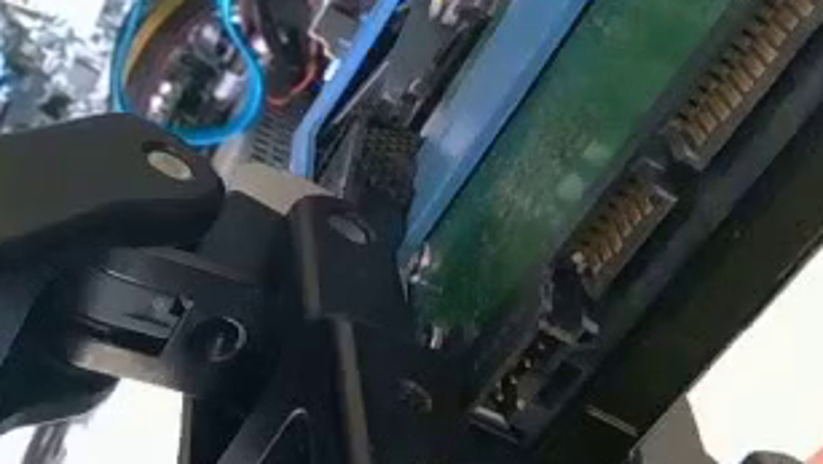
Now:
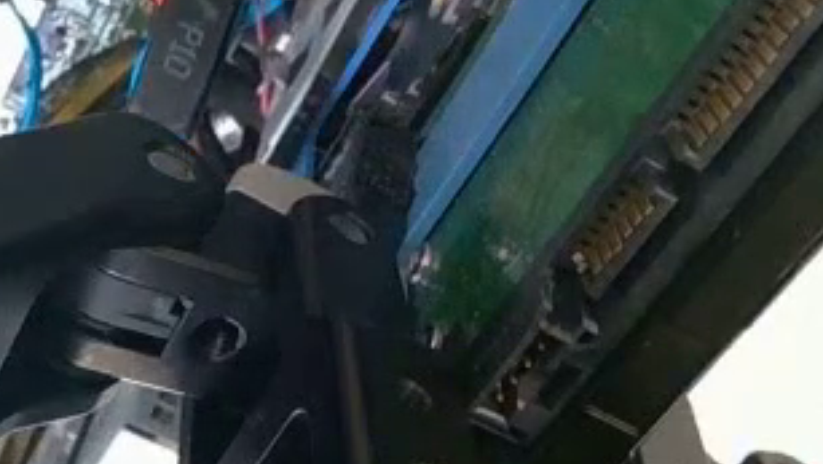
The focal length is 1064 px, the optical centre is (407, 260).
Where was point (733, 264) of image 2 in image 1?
on the gripper
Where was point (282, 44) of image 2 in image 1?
out of view
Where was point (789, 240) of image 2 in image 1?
on the gripper
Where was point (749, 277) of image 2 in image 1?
on the gripper
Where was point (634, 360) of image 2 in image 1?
on the gripper
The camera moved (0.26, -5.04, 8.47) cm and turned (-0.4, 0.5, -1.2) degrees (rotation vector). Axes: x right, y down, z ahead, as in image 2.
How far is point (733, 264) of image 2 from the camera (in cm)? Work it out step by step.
In image 1: it moves with the camera, so can't triangulate
Estimated depth ≈ 9.9 cm
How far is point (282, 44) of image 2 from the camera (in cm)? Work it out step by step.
In image 1: out of view, so can't triangulate
Estimated depth ≈ 24.8 cm
